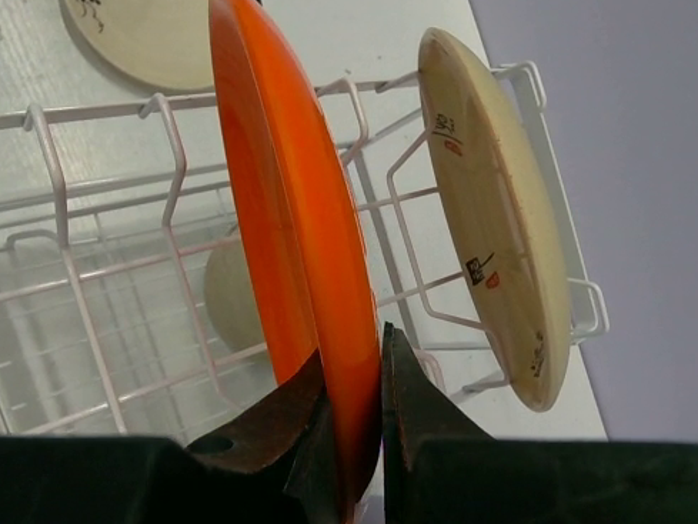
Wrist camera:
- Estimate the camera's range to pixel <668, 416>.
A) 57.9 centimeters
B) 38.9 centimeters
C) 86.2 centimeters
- A
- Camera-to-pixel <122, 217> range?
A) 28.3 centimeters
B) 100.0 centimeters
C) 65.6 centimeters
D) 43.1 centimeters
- D
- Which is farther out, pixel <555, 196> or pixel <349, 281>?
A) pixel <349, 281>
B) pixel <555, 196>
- B
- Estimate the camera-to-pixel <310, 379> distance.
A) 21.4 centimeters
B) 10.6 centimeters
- B
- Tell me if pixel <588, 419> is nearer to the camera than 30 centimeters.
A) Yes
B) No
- B
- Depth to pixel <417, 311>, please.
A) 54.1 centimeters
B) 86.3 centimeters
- A
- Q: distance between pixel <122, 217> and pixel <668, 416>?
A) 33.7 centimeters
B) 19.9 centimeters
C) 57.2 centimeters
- C
